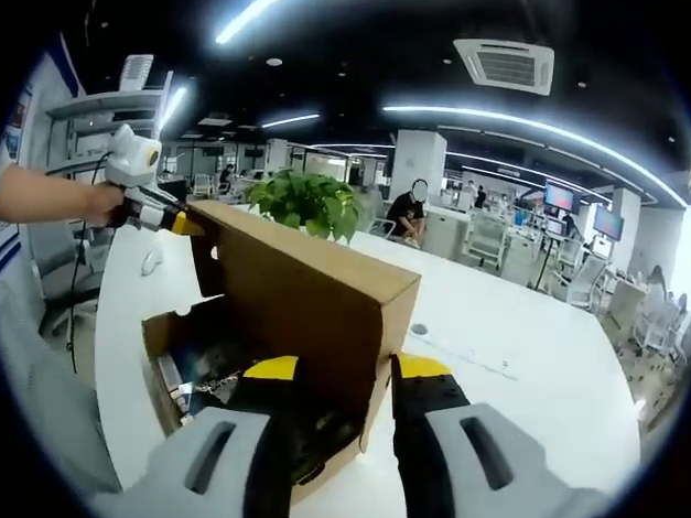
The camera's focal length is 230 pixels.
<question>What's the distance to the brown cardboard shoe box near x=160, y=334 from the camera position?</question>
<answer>about 0.25 m</answer>
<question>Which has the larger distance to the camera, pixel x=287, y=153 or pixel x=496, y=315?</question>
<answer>pixel x=287, y=153</answer>
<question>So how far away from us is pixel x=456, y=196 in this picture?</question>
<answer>about 5.04 m</answer>
